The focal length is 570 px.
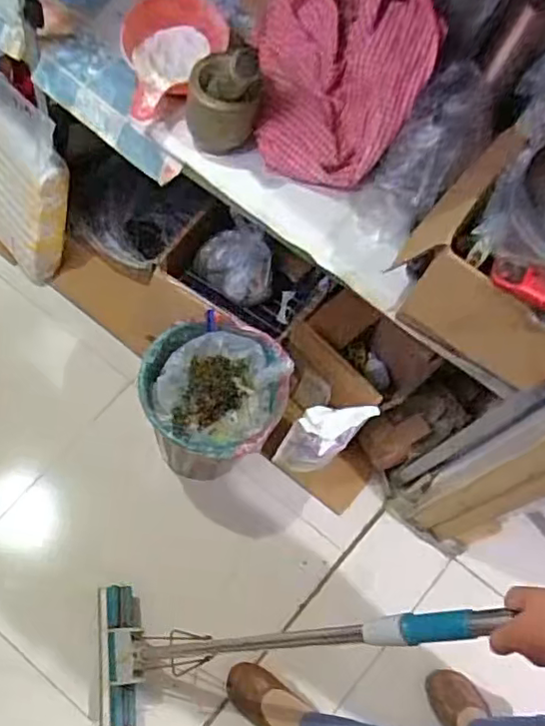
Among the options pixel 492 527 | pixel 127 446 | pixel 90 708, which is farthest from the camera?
pixel 127 446

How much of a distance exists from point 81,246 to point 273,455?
0.671 meters

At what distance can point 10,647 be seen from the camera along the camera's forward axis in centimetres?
93.3

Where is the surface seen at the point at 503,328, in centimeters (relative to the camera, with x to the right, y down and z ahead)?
(27.3, -1.9, 84.8)

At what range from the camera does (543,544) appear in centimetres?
129.3

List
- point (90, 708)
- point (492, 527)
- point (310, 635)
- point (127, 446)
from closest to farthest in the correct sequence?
1. point (310, 635)
2. point (90, 708)
3. point (492, 527)
4. point (127, 446)

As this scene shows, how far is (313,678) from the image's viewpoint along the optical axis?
102.8 centimetres

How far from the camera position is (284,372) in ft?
3.512

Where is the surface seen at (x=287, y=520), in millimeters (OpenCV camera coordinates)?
(27, 346, 1207)

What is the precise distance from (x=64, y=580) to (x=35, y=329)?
22.87 inches

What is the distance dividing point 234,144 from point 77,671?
96.6 centimetres

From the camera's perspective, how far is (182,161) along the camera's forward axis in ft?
3.364

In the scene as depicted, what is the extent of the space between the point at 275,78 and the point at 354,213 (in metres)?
0.242

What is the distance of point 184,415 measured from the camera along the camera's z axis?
3.306 ft

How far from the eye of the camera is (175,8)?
1.135m

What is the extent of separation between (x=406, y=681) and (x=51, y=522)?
30.21 inches

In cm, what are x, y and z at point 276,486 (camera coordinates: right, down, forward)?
(0.2, 27.8, 123.3)

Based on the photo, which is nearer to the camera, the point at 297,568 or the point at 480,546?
the point at 297,568

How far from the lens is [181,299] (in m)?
1.436

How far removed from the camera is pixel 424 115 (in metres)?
1.021

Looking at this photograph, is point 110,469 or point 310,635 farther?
point 110,469

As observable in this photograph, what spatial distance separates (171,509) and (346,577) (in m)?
0.388

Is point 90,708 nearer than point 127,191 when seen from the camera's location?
Yes
